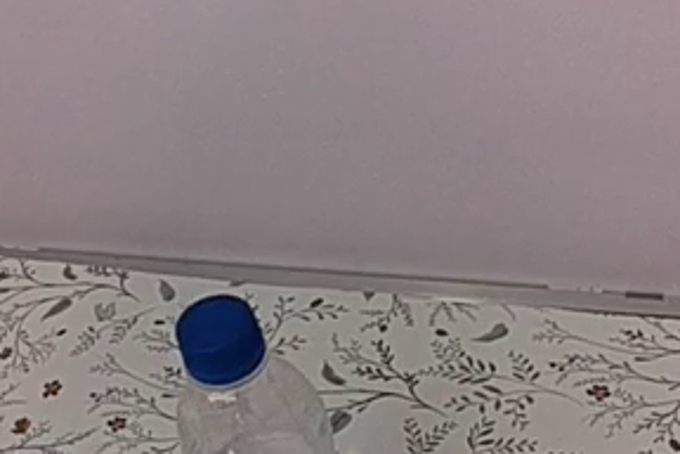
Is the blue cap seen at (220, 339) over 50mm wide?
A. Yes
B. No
B.
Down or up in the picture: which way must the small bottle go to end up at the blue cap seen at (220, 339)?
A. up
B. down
A.
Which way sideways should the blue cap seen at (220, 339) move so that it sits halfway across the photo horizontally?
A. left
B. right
B.
